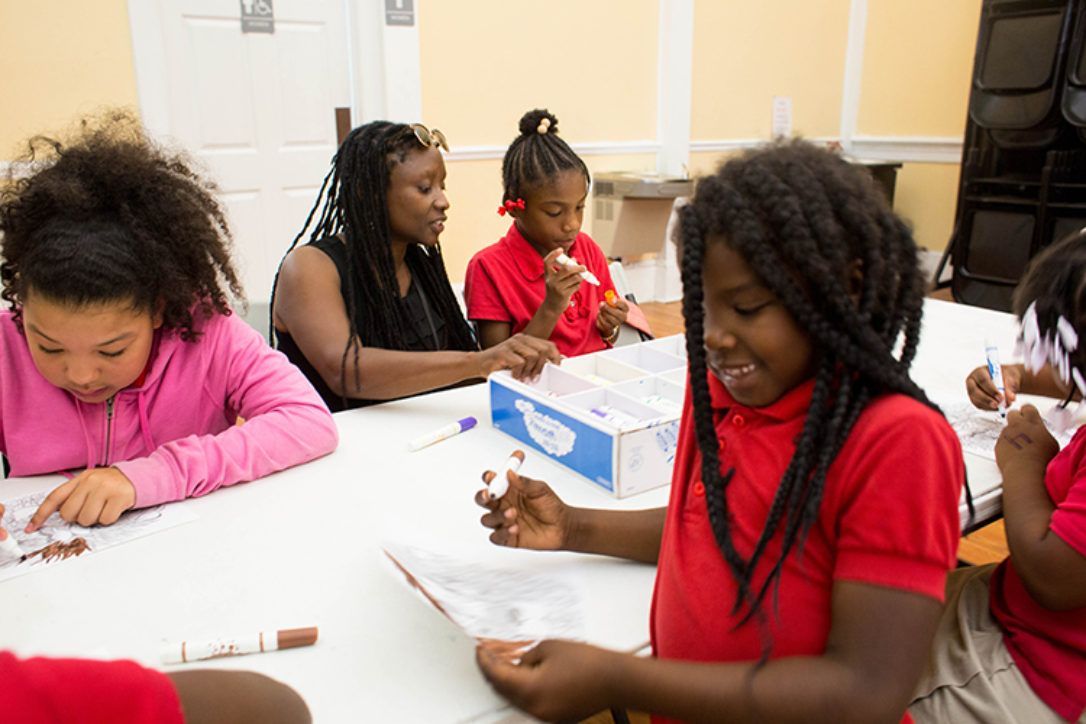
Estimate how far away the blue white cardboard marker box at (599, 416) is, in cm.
123.6
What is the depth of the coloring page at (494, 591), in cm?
82.0
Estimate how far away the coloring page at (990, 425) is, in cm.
133.5
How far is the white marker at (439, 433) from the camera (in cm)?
130.7
